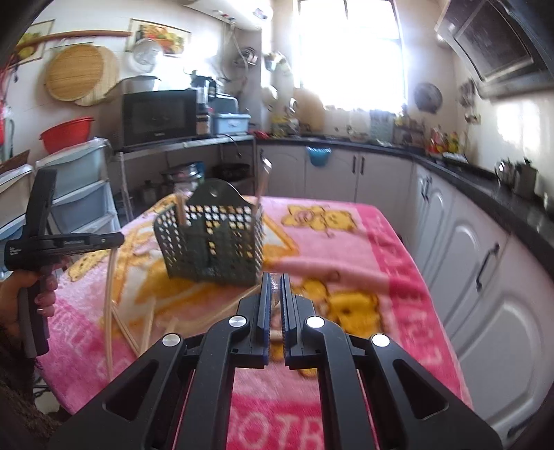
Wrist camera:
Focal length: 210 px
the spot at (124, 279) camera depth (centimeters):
34.0
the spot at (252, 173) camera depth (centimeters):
177.8
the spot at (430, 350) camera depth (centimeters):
19.9
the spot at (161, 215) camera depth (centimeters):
33.1
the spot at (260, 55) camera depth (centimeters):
154.6
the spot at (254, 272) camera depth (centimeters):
33.0
